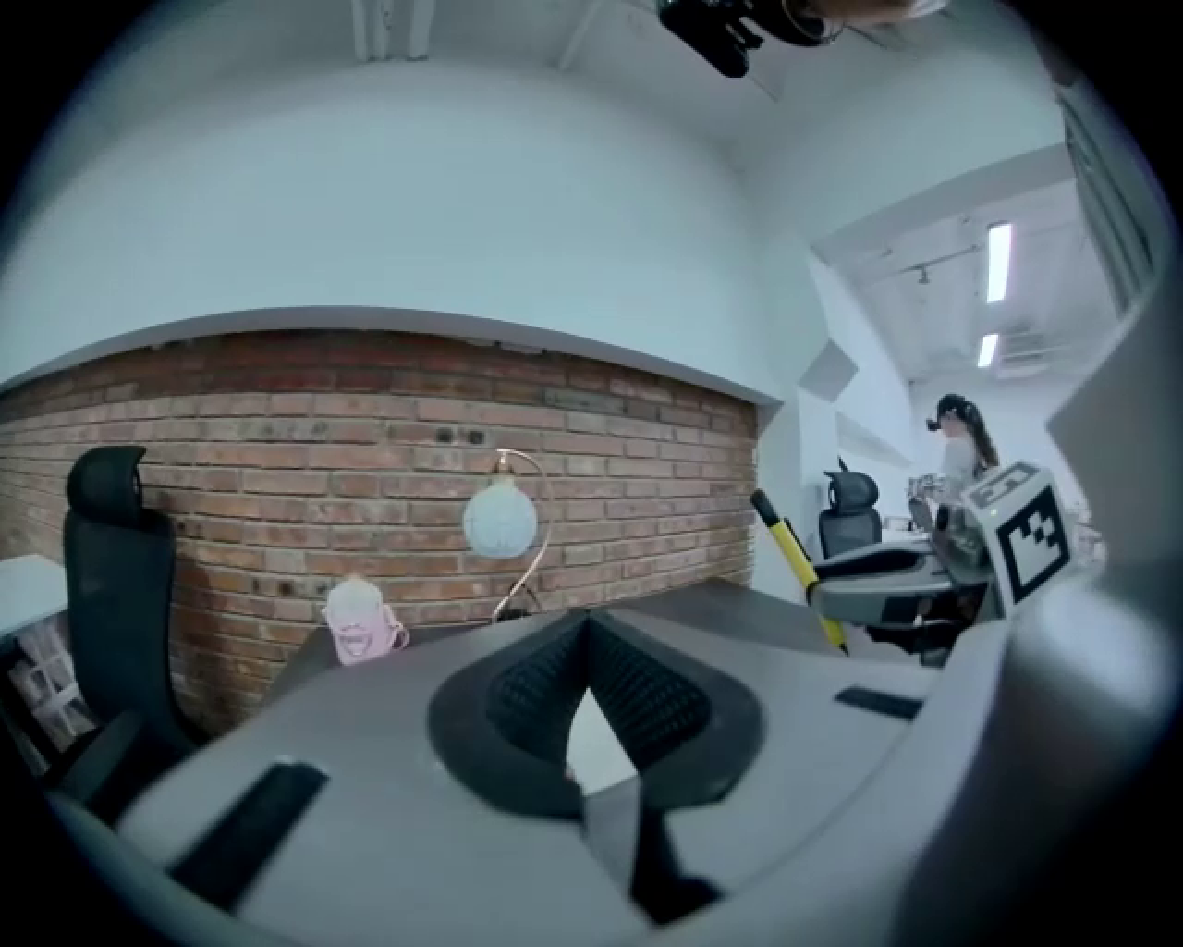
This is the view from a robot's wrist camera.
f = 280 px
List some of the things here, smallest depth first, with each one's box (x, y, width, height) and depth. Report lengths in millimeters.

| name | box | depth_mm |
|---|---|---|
| yellow black tool | [750, 490, 98, 165] | 182 |
| pink mug | [322, 577, 87, 89] | 353 |
| table lamp | [462, 448, 93, 173] | 440 |

